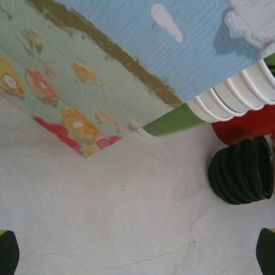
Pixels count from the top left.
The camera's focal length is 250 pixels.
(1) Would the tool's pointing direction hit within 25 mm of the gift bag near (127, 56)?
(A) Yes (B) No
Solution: (B) No
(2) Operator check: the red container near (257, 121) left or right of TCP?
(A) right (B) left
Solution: (A) right
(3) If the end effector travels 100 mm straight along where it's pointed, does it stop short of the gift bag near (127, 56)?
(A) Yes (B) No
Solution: (B) No
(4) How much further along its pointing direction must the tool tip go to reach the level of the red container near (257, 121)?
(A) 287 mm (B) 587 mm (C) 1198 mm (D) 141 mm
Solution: (A) 287 mm
